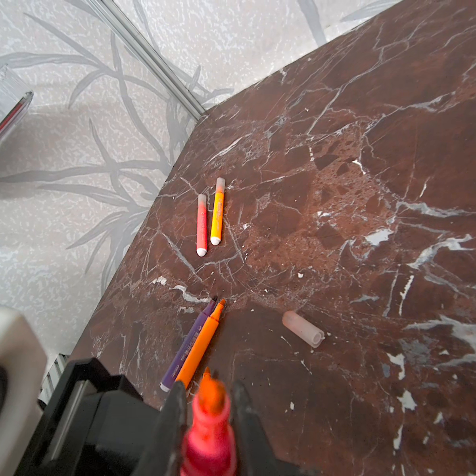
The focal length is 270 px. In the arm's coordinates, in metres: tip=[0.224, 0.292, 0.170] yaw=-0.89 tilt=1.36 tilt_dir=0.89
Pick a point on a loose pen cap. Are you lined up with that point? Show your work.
Loose pen cap: pixel (303, 328)
Spot straight below the gripper: (201, 393)
Offset right in the picture: about -0.016 m, ignoring height (the point only appears right of the landing spot because of the viewpoint)
Offset up in the picture: about 0.089 m
Picture right, in the arm's axes = (cos(yaw), sin(yaw)) = (cos(-0.89), sin(-0.89)) = (0.629, -0.777)
Picture up, in the arm's axes = (-sin(yaw), cos(yaw)) = (0.777, 0.629)
Move = offset right * picture right + offset up * picture up = -0.016 * (0.629, -0.777) + 0.089 * (0.777, 0.629) = (0.059, 0.068) m
Goal = tip + move = (0.224, 0.292) + (0.059, 0.068) = (0.283, 0.360) m
Length of the move = sqrt(0.059^2 + 0.068^2) = 0.090 m
Lined up (within 0.02 m)? 0.090 >= 0.02, so no
